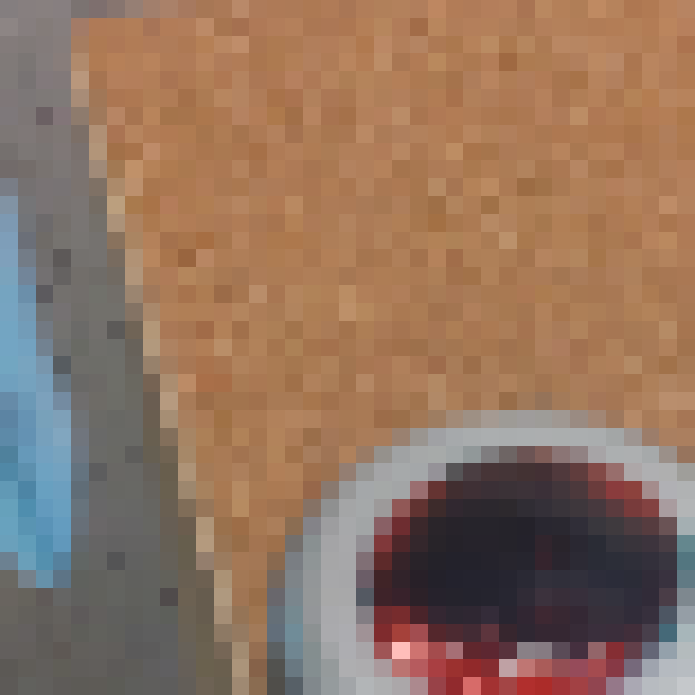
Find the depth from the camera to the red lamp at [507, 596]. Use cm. approximately 23.2 cm
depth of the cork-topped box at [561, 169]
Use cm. approximately 36.3 cm
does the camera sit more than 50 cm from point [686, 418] no
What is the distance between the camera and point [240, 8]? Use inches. approximately 16.1 in
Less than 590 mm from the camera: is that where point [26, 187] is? no
